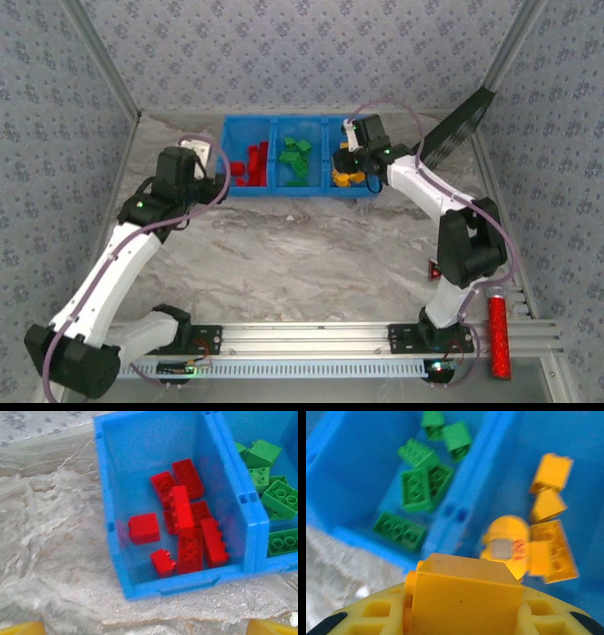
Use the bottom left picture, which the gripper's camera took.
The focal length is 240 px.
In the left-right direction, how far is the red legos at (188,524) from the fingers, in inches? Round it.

2 inches to the right

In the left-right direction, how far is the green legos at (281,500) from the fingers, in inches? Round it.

7 inches to the right

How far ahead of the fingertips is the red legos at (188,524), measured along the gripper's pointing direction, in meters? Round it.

0.22 meters

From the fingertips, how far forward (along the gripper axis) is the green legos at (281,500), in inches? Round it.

10 inches

